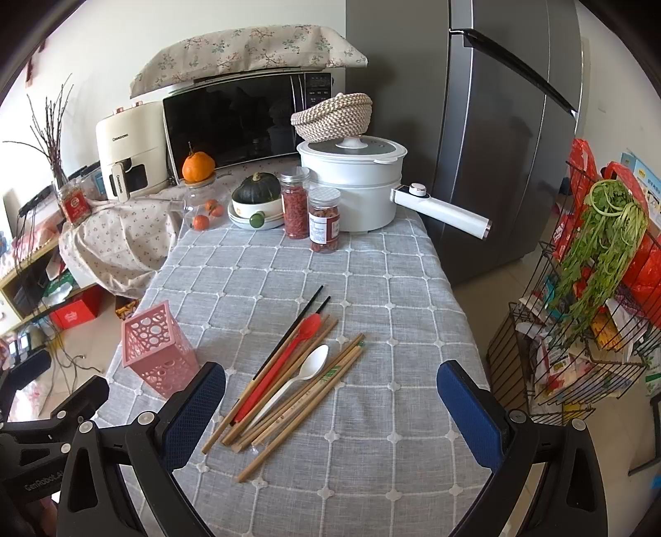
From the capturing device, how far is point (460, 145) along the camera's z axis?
1.460ft

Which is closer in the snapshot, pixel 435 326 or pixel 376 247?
pixel 435 326

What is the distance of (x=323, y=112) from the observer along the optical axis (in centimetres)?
39.2

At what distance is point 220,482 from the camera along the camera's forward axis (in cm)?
20.4

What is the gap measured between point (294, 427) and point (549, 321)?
1.568ft

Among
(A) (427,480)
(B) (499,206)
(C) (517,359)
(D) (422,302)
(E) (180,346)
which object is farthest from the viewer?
(B) (499,206)

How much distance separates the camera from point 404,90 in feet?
1.673

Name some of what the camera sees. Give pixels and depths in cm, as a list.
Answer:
- white plastic spoon [312,365]: 31.7 cm
- red spoon [307,326]: 35.7 cm

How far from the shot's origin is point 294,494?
0.202m

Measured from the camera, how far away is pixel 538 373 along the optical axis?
34.7 cm

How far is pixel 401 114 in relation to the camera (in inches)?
22.29

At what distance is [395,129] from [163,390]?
31.55 inches

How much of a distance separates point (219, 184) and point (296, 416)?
0.545m

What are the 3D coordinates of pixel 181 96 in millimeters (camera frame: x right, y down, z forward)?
(-360, -464, 390)

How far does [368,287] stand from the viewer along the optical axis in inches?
16.88

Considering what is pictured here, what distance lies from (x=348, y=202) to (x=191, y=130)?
44.5cm

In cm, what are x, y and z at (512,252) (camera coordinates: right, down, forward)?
(76.4, -16.2, 87.9)

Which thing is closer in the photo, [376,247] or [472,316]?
[376,247]
